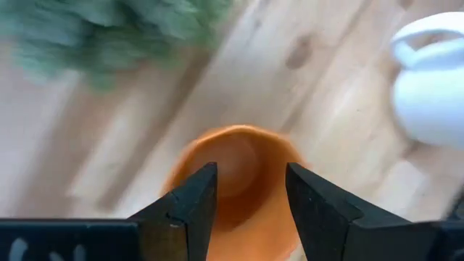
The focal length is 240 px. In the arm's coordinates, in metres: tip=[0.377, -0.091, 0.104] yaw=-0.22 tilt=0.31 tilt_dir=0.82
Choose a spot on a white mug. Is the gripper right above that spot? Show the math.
White mug: at (428, 101)
Spot straight below the gripper: (227, 145)
Offset right in the image ~ 0.171 m
Offset up in the image ~ 0.037 m
Image right, in the arm's axes = (cos(yaw), sin(yaw)) = (cos(-0.22), sin(-0.22)) = (0.976, -0.218)
Image up, in the arm's axes = (-sin(yaw), cos(yaw)) = (0.218, 0.976)
Move = offset right * image right + offset up * image up = 0.171 * (0.976, -0.218) + 0.037 * (0.218, 0.976) = (0.175, -0.001) m
New position = tip + move = (0.377, -0.091) + (0.175, -0.001) = (0.552, -0.092) m
Length of the move = sqrt(0.175**2 + (-0.001)**2) = 0.175 m
Lined up (within 0.02 m)? 0.175 >= 0.02, so no
